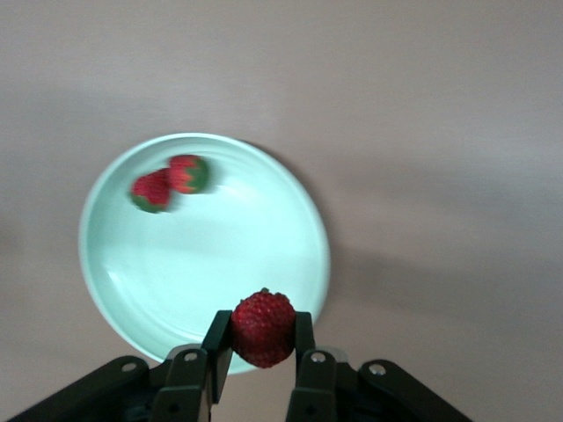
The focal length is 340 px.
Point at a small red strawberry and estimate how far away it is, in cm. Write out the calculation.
Pixel: (262, 320)
Opposite edges: (263, 289), (263, 367)
Span in pixels = 367 - 289 = 78 px
True span ≈ 3.3 cm
Distance from the camera = focal length × true span / span in pixels = 340 × 3.3 / 78 = 14.4 cm
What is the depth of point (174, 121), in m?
0.273
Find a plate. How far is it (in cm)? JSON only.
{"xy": [161, 272], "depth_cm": 29.5}
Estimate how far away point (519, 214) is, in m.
0.259
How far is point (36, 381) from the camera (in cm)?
34.2
